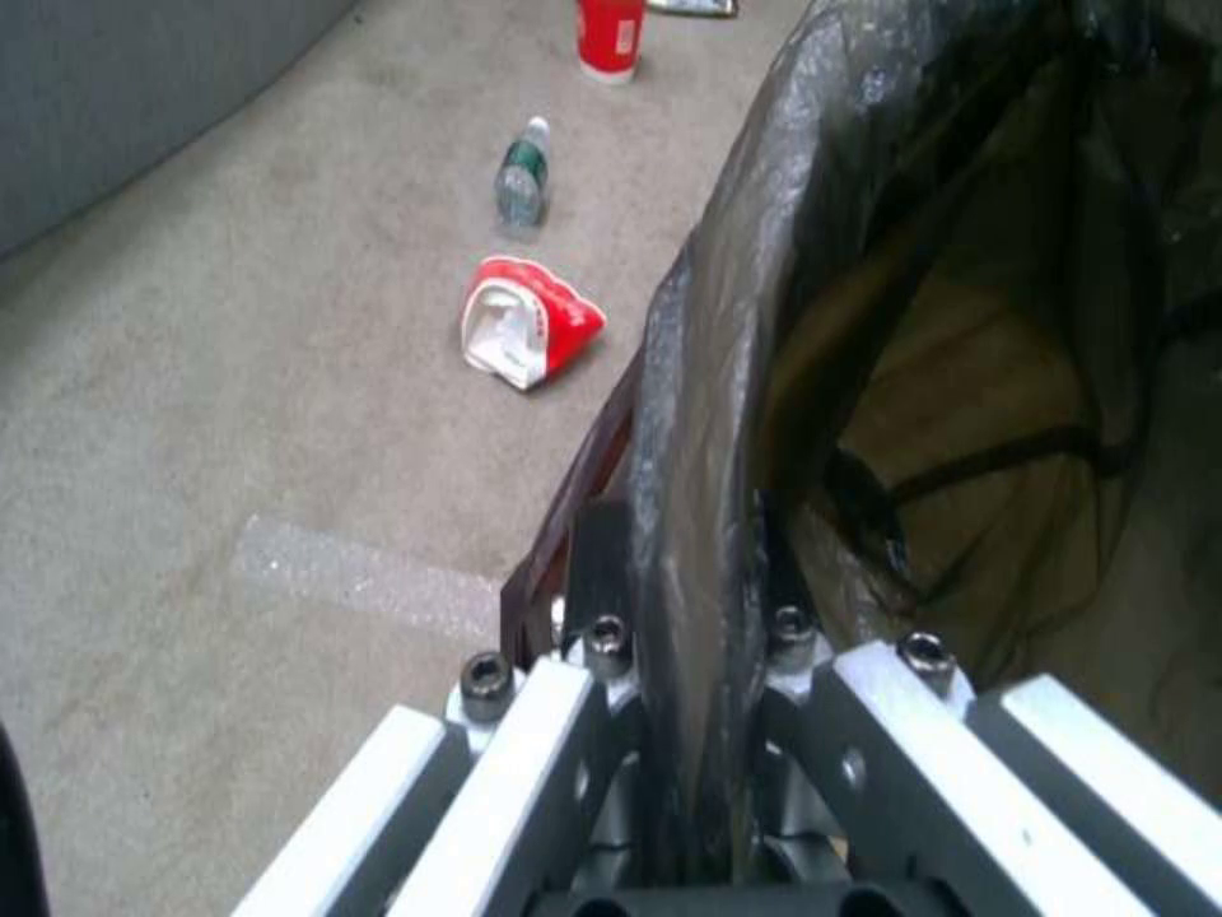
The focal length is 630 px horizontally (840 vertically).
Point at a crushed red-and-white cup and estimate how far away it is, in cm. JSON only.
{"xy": [528, 322], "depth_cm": 64.5}
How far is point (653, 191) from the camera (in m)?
0.91
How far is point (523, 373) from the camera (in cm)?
65.8
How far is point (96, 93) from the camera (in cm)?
67.8
